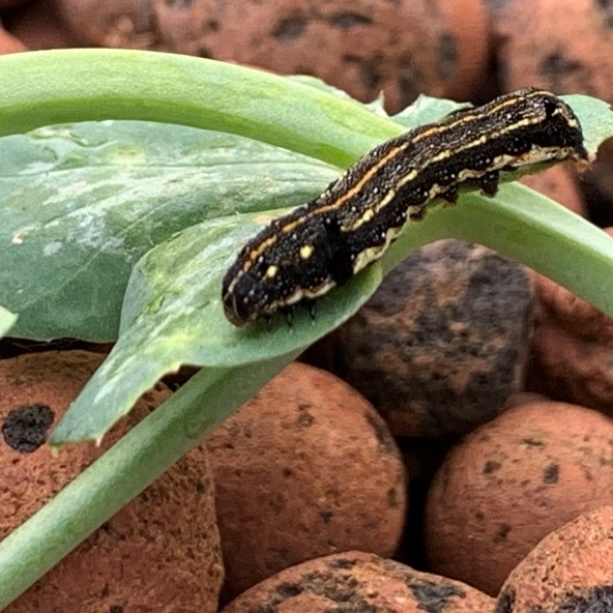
How much jaw opening does the caterpillar seen at (393, 199) require? Answer in meters. -> 0.004
What's the range from the camera to the red-brown clay ball seen at (535, 487)? Answer in meters. -> 0.096
distance the thick green leaf seen at (193, 322) and the red-brown clay ball seen at (535, 487)
Answer in meters. -> 0.029
